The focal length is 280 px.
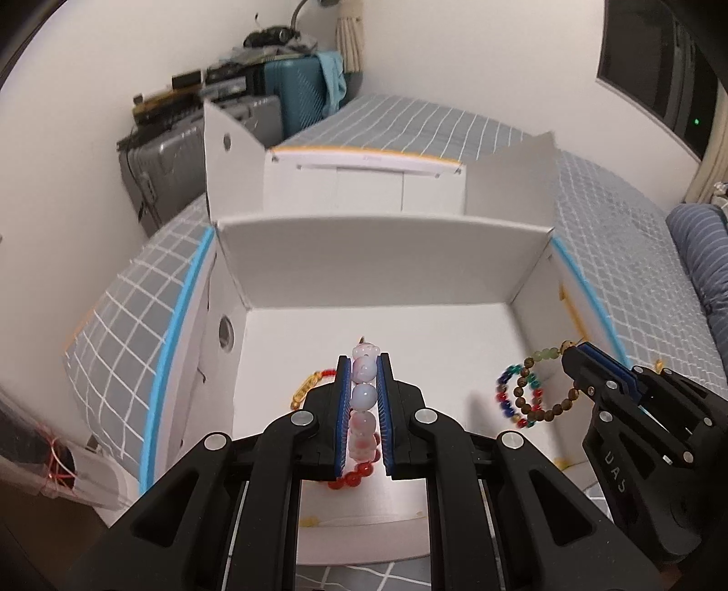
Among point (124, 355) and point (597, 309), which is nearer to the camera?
point (597, 309)

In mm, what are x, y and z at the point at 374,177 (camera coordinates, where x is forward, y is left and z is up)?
(419, -20, 193)

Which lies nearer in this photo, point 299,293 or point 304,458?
point 304,458

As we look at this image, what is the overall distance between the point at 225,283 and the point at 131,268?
243mm

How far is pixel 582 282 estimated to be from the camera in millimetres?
199

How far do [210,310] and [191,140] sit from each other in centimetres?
49.8

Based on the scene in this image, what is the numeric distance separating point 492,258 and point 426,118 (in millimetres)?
819

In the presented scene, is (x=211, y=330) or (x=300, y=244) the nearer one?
(x=211, y=330)

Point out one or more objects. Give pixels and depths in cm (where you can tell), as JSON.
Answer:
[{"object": "multicoloured bead bracelet", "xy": [510, 396]}, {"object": "white open box", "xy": [378, 255], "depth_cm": 25.1}, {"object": "pale pink bead bracelet", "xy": [364, 396]}]

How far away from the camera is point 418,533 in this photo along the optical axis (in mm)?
164

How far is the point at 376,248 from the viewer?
0.245 meters

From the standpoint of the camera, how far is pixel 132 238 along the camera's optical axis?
1.942ft

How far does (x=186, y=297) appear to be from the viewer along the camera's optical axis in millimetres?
159

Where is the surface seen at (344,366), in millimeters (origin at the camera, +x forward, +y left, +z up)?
(112, 7, -28)

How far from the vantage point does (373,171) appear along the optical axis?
1.369 ft

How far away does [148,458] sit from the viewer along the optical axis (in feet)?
0.307

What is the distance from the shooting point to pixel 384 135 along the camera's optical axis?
2.430ft

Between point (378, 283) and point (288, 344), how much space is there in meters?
0.110
